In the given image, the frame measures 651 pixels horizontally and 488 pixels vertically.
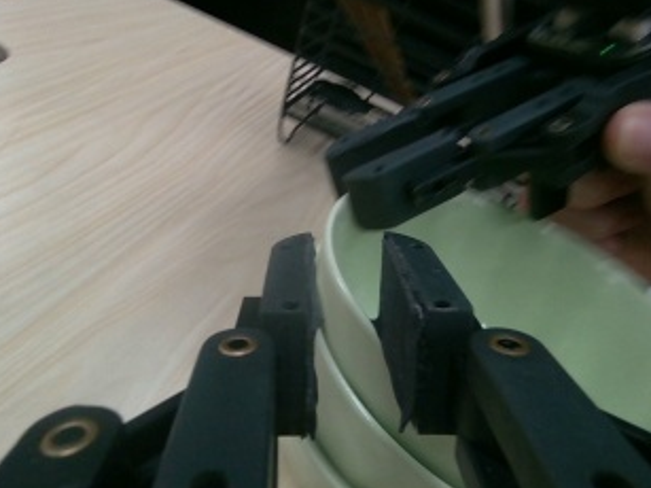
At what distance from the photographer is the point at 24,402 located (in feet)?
0.584

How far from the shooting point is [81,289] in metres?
0.222

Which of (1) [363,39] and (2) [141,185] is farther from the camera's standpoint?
(1) [363,39]

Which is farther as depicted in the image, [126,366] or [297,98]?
[297,98]

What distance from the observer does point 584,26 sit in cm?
16.9

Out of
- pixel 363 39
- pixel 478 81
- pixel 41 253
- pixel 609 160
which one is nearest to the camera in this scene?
pixel 609 160

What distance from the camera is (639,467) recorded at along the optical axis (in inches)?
1.91

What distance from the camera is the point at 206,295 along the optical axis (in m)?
0.243

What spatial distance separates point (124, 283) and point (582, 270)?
211mm

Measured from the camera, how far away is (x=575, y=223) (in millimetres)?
201

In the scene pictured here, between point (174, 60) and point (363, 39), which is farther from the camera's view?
point (174, 60)

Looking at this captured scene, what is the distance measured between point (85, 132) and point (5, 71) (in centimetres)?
9.3

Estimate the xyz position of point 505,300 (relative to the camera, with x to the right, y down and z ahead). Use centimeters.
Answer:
(7.7, 2.4, 20.0)

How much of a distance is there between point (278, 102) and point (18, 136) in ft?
0.705

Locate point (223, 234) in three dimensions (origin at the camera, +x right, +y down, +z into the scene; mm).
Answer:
(-63, -6, 279)

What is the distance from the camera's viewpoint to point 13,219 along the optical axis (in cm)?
23.9

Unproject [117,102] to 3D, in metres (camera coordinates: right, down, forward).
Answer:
(-0.160, -0.108, 0.344)

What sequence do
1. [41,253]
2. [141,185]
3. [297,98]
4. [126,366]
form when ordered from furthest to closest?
[297,98], [141,185], [41,253], [126,366]

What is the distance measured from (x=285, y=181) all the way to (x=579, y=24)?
0.209 m

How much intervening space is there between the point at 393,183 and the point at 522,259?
0.258ft

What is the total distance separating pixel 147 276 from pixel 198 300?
0.030 meters

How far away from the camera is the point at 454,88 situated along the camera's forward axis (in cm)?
17.8

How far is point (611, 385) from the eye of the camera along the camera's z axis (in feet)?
0.550
